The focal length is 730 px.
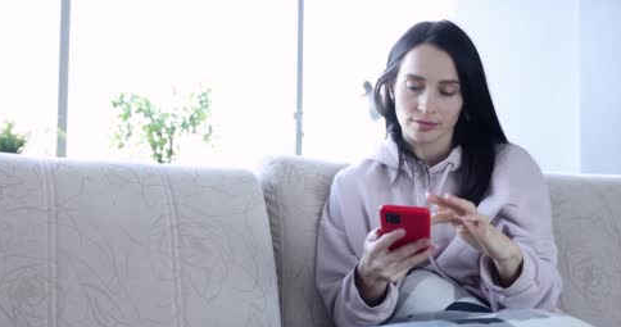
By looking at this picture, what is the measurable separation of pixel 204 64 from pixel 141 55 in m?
0.40

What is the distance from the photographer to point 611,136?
4.06m

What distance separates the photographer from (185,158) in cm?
418

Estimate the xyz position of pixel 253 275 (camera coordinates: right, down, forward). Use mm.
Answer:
(-106, 208, 1355)

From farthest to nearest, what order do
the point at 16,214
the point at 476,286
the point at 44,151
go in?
the point at 44,151, the point at 476,286, the point at 16,214

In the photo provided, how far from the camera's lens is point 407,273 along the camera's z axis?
1399 mm

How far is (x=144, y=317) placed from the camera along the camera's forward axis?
1.21 meters

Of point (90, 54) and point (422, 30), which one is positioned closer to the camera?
point (422, 30)

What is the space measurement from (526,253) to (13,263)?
885 millimetres

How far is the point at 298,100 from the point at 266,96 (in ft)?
0.69

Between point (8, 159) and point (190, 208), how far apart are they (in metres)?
0.32

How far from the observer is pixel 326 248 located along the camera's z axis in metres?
1.45

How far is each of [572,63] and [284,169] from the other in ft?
11.2

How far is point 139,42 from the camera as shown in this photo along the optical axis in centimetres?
421

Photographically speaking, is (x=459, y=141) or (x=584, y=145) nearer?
(x=459, y=141)

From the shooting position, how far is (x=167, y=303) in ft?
4.07

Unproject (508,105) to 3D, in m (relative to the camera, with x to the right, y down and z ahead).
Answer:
(1.29, -0.37, 4.71)

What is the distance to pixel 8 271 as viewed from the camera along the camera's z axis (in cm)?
115

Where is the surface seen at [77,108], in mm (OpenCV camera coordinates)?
(-1233, -292, 3889)

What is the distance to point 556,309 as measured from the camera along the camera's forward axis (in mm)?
1399

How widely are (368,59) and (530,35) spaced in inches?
41.1

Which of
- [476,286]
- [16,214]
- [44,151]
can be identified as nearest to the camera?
[16,214]
